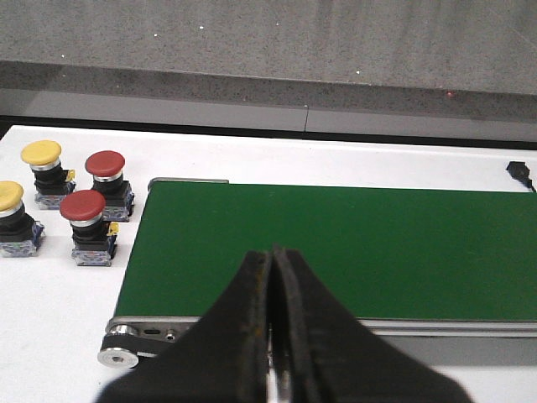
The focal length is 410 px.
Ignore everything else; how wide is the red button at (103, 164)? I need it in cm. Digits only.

3.7

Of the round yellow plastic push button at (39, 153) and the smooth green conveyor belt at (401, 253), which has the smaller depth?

smooth green conveyor belt

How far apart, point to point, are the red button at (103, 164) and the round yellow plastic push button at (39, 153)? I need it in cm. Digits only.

6.9

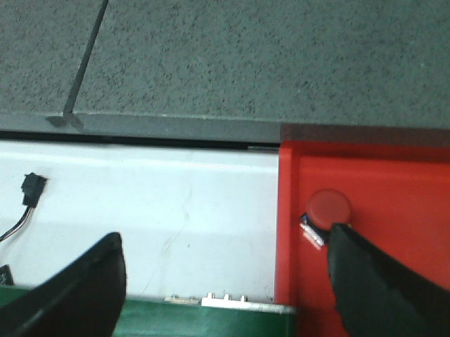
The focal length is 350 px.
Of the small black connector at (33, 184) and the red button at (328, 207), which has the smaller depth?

red button

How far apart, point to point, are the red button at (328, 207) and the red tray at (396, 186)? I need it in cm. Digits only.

12.1

